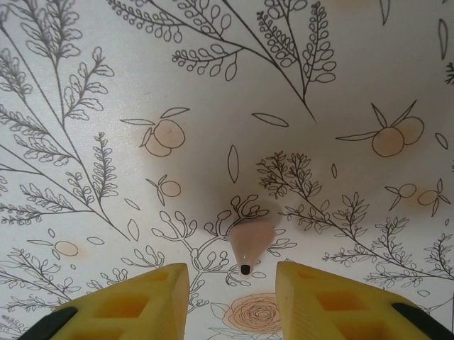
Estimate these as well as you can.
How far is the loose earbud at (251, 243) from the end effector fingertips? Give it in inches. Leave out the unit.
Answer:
0.5
